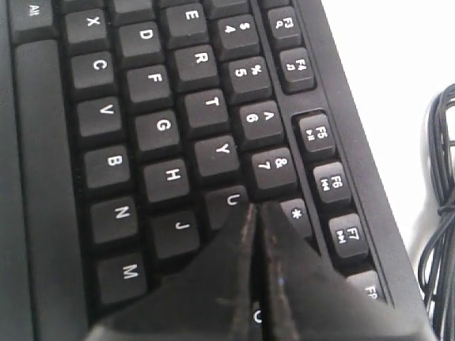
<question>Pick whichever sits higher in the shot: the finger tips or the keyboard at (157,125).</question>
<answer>The keyboard at (157,125) is higher in the shot.</answer>
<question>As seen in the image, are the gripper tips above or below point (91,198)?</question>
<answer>The gripper tips appear below point (91,198) in the image.</answer>
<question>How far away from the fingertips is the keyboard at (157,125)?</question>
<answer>Looks like 5.9 cm.</answer>
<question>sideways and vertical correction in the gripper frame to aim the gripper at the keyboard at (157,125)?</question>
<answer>The gripper should go 3.6 cm left and 2.9 cm up.</answer>
